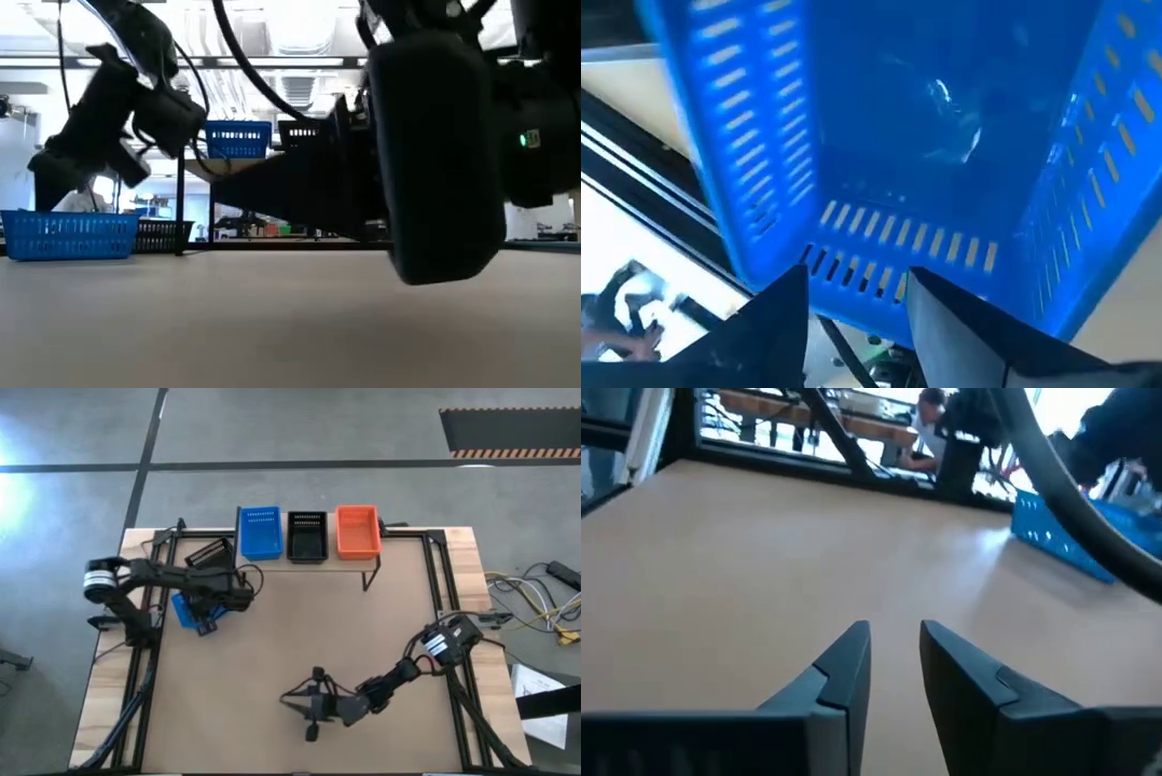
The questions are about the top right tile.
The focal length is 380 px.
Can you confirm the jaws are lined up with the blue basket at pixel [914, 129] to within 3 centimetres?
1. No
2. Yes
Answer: 1.
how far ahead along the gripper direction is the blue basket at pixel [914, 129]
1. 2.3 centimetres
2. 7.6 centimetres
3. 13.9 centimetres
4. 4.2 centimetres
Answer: 2.
